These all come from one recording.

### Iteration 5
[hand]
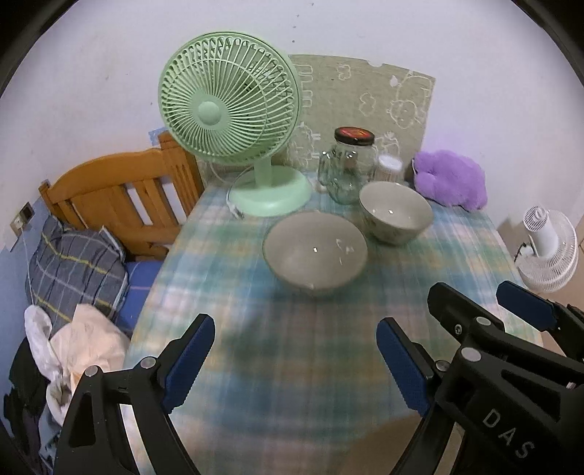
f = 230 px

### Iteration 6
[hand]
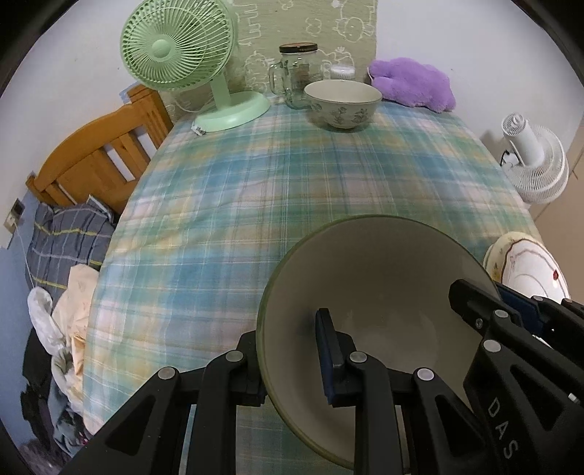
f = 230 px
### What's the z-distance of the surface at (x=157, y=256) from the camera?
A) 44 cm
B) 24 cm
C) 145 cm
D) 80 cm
B

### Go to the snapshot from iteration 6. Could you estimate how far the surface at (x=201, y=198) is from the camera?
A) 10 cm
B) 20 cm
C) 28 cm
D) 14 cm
C

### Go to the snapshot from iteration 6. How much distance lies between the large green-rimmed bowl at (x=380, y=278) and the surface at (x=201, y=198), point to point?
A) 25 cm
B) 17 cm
A

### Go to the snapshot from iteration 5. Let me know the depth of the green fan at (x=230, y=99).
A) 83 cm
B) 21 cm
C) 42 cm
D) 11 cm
B

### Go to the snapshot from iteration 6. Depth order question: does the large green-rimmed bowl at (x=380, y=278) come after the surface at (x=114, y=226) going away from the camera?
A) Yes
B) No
B

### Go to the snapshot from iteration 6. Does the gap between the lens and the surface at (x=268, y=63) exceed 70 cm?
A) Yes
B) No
B

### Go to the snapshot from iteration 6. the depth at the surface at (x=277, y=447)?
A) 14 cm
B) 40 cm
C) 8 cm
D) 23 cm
A

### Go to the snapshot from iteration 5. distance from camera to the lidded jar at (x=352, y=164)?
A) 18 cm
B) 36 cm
B

